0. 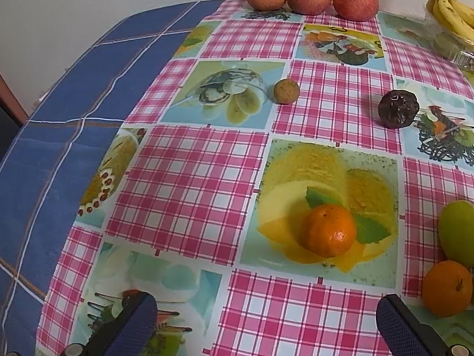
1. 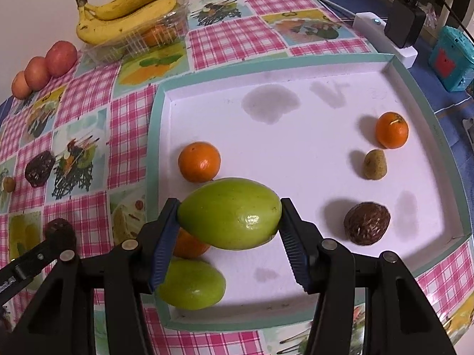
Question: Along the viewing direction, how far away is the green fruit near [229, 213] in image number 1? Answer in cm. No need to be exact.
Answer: 9cm

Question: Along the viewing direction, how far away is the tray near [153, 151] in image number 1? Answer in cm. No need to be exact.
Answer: 19cm

